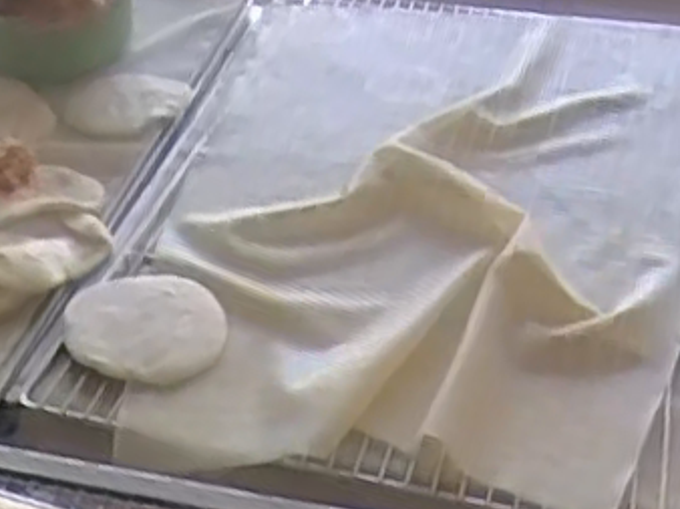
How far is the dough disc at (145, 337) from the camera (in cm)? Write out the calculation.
Opposite edges: (62, 329), (227, 329)
Real size ≈ 10.0 cm
Size in pixels = 227 − 62 = 165 px
Focal length ≈ 1140 px
Depth = focal length × real size / size in pixels = 1140 × 10.0 / 165 = 69.1 cm
